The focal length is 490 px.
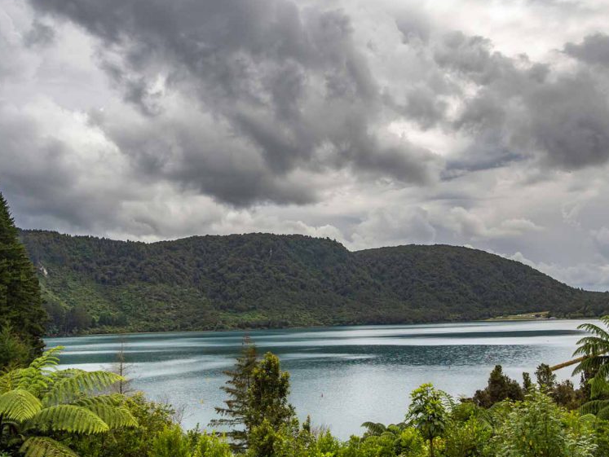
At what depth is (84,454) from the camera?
625 cm

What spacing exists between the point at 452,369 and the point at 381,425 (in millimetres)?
37488

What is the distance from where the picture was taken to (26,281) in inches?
1640

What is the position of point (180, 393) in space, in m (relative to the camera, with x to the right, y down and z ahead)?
(-11.09, 14.97, 44.98)

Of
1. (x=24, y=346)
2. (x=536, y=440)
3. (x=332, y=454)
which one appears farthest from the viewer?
(x=24, y=346)

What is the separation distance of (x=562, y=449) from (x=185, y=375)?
5733cm

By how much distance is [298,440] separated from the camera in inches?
390

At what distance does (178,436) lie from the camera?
609cm

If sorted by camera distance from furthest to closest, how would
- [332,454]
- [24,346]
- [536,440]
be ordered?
[24,346]
[332,454]
[536,440]

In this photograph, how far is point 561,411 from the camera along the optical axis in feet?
15.5

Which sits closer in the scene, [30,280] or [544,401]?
[544,401]

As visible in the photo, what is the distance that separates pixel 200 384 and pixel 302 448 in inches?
1749

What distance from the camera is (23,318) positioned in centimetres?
3930

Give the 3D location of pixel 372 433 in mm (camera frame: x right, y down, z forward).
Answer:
(2903, 8649, 20436)

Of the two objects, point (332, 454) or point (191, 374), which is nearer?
point (332, 454)

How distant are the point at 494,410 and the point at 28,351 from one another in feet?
93.2

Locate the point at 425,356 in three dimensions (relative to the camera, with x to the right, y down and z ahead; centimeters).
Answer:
(1835, 1930, 7295)

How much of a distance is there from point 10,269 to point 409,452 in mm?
42830

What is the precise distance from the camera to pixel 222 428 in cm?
3175

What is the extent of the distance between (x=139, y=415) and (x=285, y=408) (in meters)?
16.0

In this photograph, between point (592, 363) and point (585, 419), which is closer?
point (585, 419)

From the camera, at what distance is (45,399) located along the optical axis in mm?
6074

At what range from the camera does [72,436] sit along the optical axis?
603 centimetres
